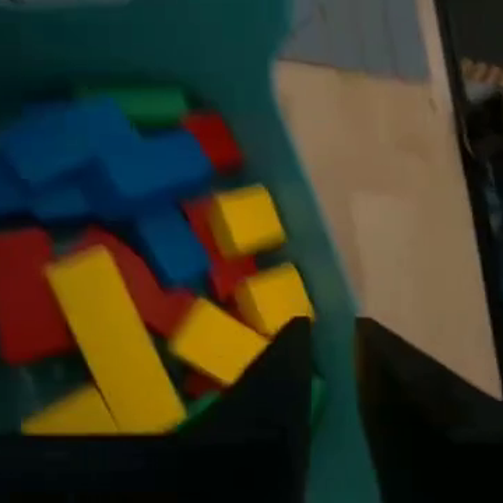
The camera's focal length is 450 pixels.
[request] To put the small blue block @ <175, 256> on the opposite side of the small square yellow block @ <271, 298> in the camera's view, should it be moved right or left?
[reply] right
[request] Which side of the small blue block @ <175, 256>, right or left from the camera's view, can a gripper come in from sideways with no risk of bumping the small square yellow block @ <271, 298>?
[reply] left
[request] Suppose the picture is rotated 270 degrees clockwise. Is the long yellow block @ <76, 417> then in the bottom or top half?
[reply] bottom
